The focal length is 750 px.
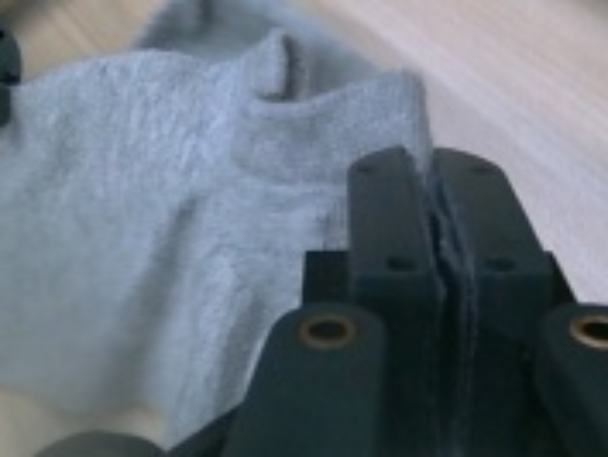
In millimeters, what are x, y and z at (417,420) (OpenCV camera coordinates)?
(12, 20, 80)

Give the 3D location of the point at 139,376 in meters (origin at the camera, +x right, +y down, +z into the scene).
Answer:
(-0.032, 0.029, 0.152)

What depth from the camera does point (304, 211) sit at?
0.140 m

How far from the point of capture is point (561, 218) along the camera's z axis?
13.9 cm

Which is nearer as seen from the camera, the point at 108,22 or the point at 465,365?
the point at 465,365

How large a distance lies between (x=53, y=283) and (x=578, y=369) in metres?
0.130

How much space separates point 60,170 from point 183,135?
0.031 metres

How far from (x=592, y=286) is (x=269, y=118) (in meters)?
0.071

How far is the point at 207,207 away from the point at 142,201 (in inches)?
0.68

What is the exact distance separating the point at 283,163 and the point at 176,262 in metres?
0.029

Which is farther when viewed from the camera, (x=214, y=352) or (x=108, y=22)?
(x=108, y=22)

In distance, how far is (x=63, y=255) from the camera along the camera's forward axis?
168mm

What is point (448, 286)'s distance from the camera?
0.085 meters

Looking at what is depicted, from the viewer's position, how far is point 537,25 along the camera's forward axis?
15.9 cm

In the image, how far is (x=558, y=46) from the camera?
0.155 metres

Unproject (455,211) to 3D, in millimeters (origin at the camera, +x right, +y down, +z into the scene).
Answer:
(18, -2, 89)

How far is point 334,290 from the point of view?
0.081 meters

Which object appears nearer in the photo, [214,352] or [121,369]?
[214,352]

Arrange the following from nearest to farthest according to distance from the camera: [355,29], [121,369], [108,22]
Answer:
[121,369] < [355,29] < [108,22]

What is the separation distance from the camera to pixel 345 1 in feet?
0.608

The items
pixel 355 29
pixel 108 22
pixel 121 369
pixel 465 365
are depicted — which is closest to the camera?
pixel 465 365

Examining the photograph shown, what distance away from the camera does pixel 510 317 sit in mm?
76
